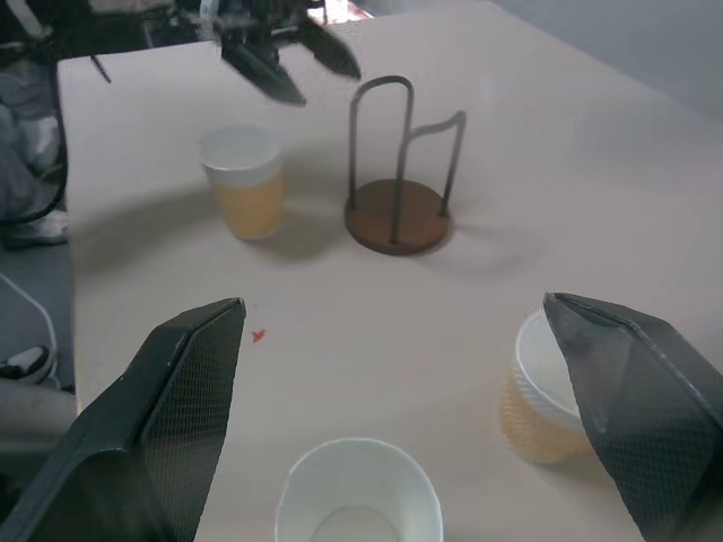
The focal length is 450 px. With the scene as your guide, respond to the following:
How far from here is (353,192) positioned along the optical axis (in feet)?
1.50

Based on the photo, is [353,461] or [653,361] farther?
[353,461]

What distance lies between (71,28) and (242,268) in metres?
0.21

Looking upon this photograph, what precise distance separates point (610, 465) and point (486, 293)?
0.32 metres

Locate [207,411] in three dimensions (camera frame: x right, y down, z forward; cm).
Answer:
(-2.6, 2.4, 7.7)

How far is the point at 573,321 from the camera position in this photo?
91mm

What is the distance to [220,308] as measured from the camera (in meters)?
0.09

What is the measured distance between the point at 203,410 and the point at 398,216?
0.38m

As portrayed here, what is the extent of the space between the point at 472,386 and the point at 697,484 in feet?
0.88

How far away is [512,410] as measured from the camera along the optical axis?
0.27m

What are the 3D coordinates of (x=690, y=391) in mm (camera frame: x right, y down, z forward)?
(47, 17, 61)

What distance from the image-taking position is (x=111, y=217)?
0.44 meters

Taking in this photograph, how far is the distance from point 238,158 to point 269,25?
110 millimetres

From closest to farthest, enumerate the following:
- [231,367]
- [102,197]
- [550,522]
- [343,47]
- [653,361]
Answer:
[653,361]
[231,367]
[550,522]
[343,47]
[102,197]

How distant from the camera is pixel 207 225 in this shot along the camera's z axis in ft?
1.41

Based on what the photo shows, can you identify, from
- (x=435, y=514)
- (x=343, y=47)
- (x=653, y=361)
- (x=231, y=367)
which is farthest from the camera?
(x=343, y=47)

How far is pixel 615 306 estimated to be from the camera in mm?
83

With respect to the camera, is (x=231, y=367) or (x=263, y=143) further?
(x=263, y=143)

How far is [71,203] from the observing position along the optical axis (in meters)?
0.45

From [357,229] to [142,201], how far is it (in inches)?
8.80

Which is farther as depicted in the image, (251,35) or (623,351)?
(251,35)

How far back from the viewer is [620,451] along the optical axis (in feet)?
0.25

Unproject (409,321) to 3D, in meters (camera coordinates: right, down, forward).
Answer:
(0.044, 0.040, 0.361)
